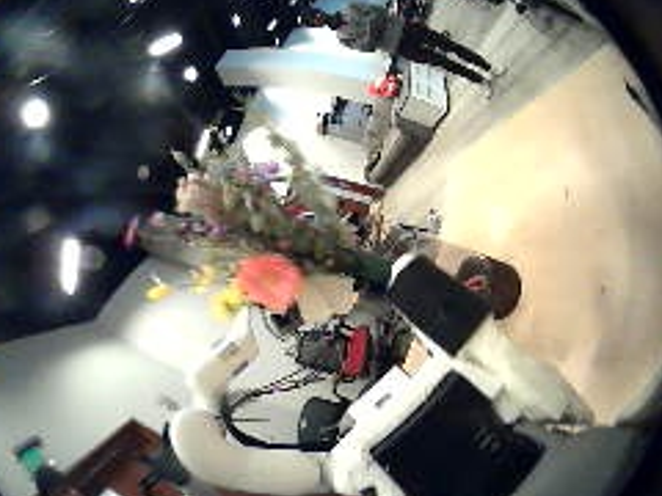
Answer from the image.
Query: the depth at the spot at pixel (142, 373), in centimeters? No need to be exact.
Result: About 129cm from the camera.
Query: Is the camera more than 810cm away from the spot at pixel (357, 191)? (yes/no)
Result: no
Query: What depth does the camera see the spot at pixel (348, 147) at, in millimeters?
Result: That's 4540mm.
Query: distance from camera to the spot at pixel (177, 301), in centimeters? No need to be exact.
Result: Close to 223cm.
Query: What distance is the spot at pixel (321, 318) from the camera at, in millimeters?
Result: Close to 290mm.
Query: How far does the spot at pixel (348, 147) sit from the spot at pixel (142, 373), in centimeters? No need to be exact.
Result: Somewhere around 528cm.
